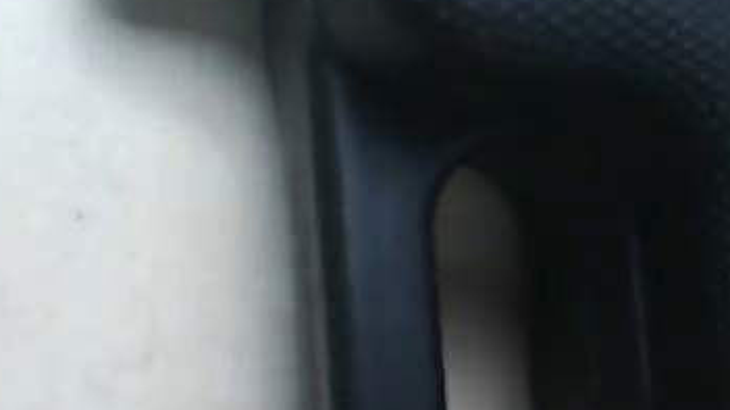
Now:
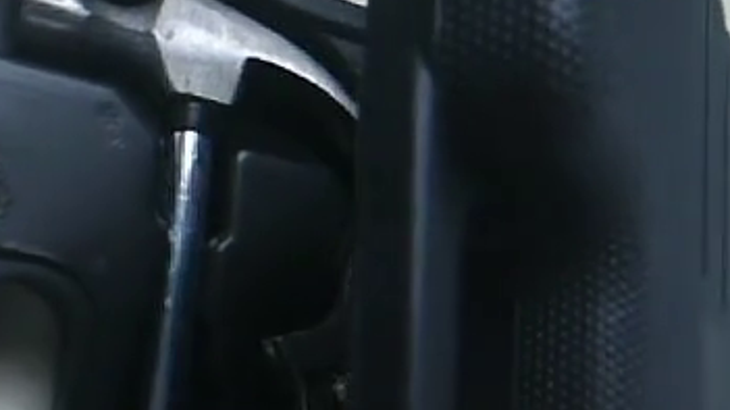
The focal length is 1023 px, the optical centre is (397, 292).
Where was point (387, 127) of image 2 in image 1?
moved
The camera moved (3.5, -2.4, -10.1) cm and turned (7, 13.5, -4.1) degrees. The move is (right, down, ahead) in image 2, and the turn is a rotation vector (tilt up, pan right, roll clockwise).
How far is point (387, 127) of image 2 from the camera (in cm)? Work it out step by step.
Match in image 1: it moved, so can't triangulate
Depth by eye ~ 12.0 cm
